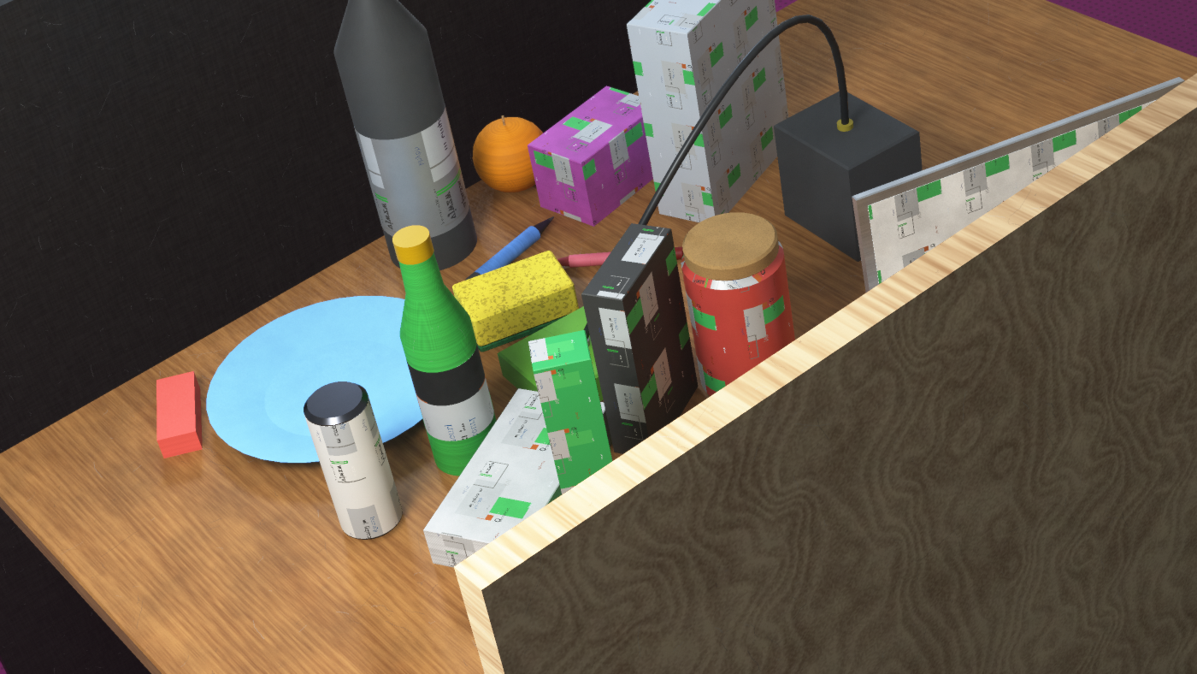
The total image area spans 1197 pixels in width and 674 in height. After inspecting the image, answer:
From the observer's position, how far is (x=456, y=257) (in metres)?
1.96

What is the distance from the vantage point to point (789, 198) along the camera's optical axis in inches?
75.49

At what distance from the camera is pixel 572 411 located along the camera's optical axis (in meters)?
1.54

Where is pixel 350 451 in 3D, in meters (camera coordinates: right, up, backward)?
(-0.198, -0.091, -1.613)

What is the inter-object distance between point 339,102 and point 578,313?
0.61 metres

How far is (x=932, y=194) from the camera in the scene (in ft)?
5.35

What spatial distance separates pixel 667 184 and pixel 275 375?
1.400ft

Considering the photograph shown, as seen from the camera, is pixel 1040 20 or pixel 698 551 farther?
pixel 1040 20

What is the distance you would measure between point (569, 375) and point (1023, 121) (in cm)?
69.9

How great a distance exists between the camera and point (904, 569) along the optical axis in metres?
1.03

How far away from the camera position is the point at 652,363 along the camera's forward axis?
5.466ft

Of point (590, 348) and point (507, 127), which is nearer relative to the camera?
point (590, 348)

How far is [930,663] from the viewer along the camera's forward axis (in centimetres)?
108.3

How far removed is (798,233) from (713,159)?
4.21 inches

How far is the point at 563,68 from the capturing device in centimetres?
250.3

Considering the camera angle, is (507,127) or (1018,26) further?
(1018,26)

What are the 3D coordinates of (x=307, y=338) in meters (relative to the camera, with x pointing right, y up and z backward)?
(-0.273, -0.001, -1.898)

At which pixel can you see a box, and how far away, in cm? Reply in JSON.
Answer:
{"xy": [685, 84], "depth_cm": 185.5}
